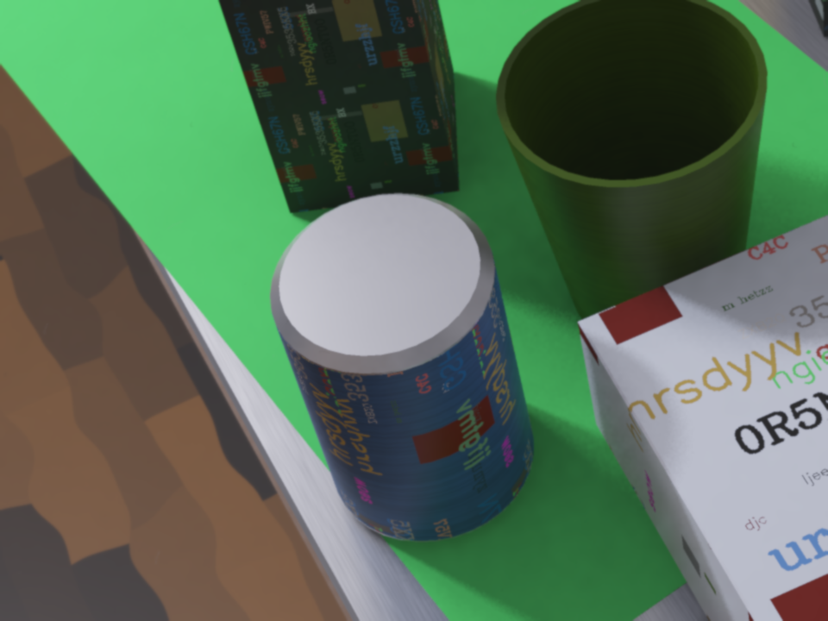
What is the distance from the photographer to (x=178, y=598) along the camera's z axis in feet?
5.67

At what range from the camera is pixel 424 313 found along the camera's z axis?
2.142 ft

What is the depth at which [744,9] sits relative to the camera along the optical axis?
0.86 m

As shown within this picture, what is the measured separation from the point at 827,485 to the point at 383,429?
0.14m

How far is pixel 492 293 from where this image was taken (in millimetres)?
660

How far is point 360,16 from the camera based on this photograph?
2.466 ft

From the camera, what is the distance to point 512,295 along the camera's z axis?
792mm

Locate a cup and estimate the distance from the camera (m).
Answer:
[632, 125], 0.767 m

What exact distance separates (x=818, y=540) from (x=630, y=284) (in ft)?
0.43

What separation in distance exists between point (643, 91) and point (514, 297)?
0.311 feet

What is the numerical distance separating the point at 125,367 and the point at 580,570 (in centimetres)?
122.0

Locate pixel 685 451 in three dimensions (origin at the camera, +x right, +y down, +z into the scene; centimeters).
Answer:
(8.7, 4.5, 66.1)

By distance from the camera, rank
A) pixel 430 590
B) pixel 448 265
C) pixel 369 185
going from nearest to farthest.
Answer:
1. pixel 448 265
2. pixel 430 590
3. pixel 369 185

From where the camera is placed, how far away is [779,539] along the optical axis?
2.085 ft

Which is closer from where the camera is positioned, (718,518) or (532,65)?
(718,518)

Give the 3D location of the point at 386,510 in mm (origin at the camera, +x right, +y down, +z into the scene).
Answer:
(-9, 69, 714)

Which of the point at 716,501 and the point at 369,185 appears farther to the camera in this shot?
the point at 369,185

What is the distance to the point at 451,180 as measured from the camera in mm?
823
